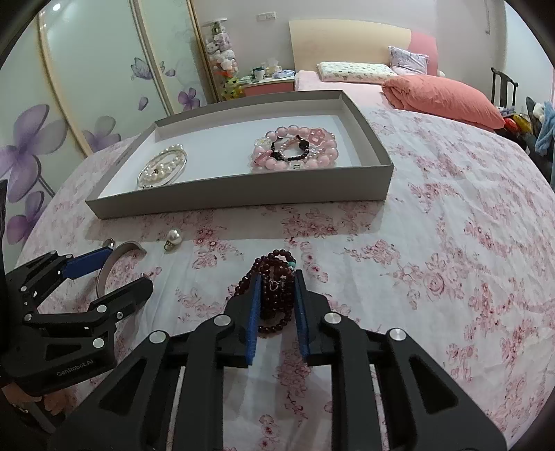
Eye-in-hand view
How far do you reckon the tray near (243, 194) is from the surface at (336, 56) in inches?
The distance is about 82.2 inches.
How far do you reckon the surface at (180, 207) is from the surface at (445, 125) in inches?
The distance is about 15.9 inches.
How far do you reckon the surface at (398, 317) is from the surface at (221, 281) in inches?
The distance is about 4.5 inches.
